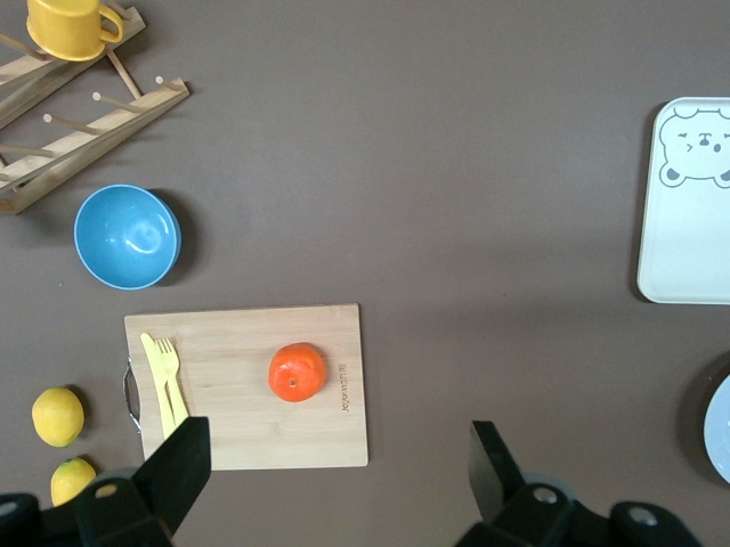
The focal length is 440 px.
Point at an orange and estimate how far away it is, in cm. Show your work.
Position in the image: (298, 370)
Edge pixels: (297, 343), (297, 401)
Size in the image = 401 - 343 = 58 px
Actual size ≈ 7.5 cm
Depth = focal length × actual size / size in the image = 440 × 7.5 / 58 = 56.9 cm
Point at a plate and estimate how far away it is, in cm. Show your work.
Position in the image: (686, 233)
Edge pixels: (683, 98), (683, 302)
Size in the image = 302 - 98 = 204 px
Actual size ≈ 26.8 cm
Depth = focal length × actual size / size in the image = 440 × 26.8 / 204 = 57.8 cm
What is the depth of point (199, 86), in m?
0.582
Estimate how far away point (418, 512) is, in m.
0.657
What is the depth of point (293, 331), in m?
0.611
